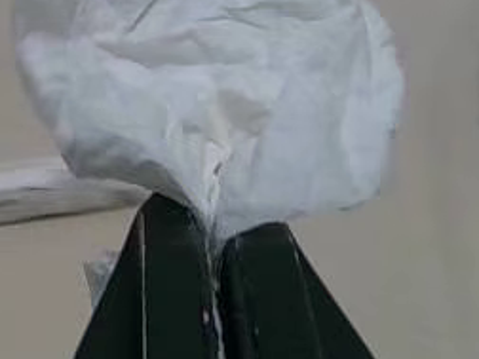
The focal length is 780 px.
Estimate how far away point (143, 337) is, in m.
0.075
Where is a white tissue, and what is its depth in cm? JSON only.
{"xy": [206, 71], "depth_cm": 12.6}
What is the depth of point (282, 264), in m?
0.085
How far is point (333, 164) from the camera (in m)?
0.110
